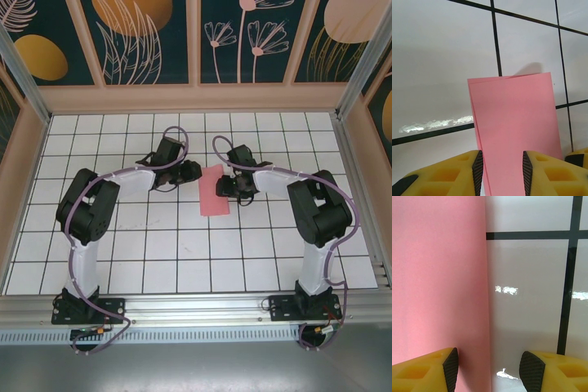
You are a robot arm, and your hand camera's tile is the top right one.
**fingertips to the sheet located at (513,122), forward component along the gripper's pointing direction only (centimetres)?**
5.8

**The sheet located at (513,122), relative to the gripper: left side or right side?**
right

